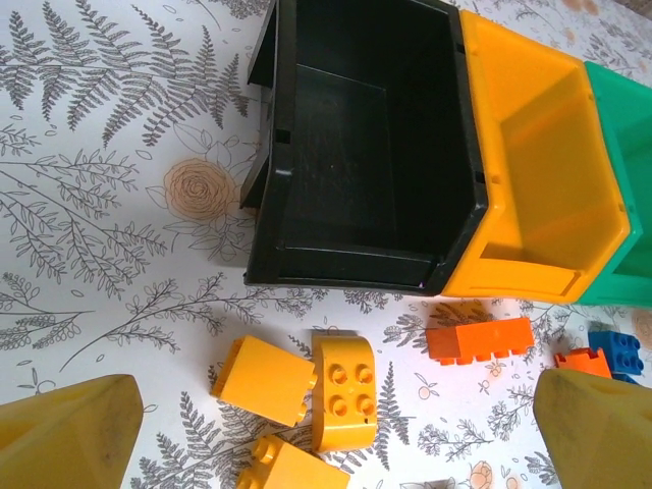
The distance from the camera to pixel [105, 229] is 208 mm.
The z-distance from the camera to the black bin at [367, 133] is 293 mm.
In this image, the depth of pixel [47, 270] is roughly 192 mm.
Pixel [449, 316] appears at a camera distance of 280 mm.
Pixel [290, 15] lies at roughly 197 mm from the camera.
The 3D distance between the black bin at [367, 133] and pixel [193, 254] comes to 154 mm.
